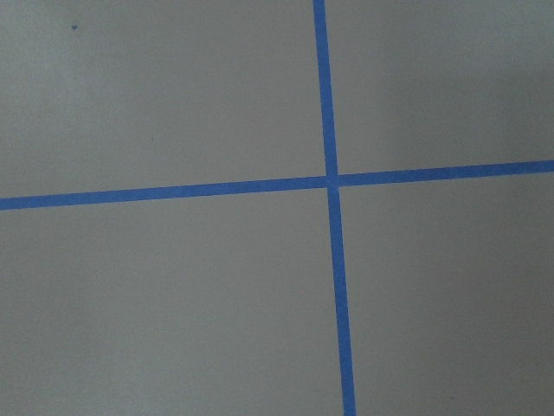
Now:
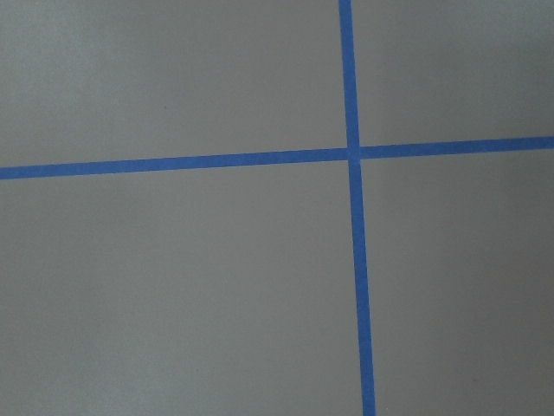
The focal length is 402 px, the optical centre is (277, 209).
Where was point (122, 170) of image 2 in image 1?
[112, 199]
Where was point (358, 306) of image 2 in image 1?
[339, 327]
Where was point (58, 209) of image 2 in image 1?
[50, 238]
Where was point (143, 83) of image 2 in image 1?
[131, 117]
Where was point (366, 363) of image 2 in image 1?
[348, 382]
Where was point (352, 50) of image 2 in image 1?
[329, 83]
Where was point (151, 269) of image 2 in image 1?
[140, 295]
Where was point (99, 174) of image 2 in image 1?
[90, 204]
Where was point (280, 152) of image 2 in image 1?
[263, 180]
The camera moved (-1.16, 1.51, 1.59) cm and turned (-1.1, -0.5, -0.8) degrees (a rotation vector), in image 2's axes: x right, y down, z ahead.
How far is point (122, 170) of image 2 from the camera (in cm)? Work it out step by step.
Same point in image 1: (112, 199)
Lens distortion: small
With the camera's turn undone = (112, 199) rotated by (1.1, 0.5, 0.8) degrees = (116, 189)
Parallax in y = 189 − 170 = 19 px
Pixels from centre = 189 − 209 = -20 px
Depth = (focal length × move down − pixels from centre × move ahead) ÷ parallax = (402 × 1.51 − (-20) × 1.59) ÷ 19 = (607.02 − (-31.8)) ÷ 19 = 638.82 ÷ 19 = 33.6 cm
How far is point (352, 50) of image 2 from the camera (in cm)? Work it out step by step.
Same point in image 1: (329, 83)
Lens distortion: small
With the camera's turn undone = (329, 83) rotated by (1.1, 0.5, 0.8) degrees = (335, 75)
Parallax in y = 75 − 50 = 25 px
Pixels from centre = 75 − 209 = -134 px
Depth = (focal length × move down − pixels from centre × move ahead) ÷ parallax = (402 × 1.51 − (-134) × 1.59) ÷ 25 = (607.02 − (-213.06)) ÷ 25 = 820.08 ÷ 25 = 32.8 cm
